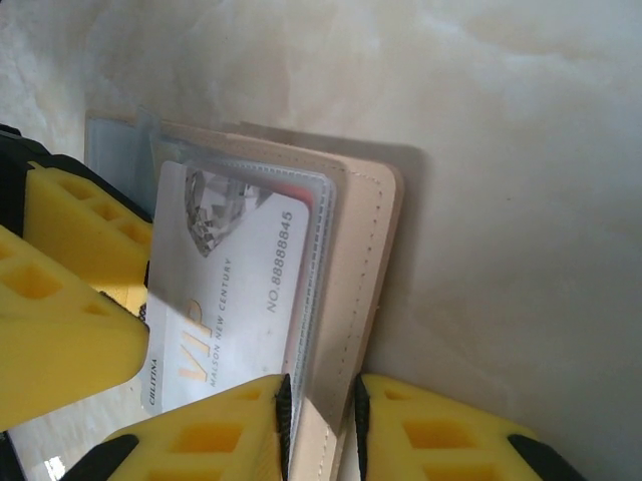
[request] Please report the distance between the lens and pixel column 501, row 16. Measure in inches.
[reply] Approximately 2.7 in.
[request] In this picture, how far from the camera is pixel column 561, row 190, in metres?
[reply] About 0.065 m.
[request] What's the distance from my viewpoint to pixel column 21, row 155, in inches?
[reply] Looks like 4.9 in.
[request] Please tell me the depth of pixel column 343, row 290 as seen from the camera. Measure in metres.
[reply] 0.087 m.
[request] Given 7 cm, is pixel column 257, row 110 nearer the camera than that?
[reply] No
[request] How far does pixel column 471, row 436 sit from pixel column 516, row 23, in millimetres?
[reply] Around 71 mm.
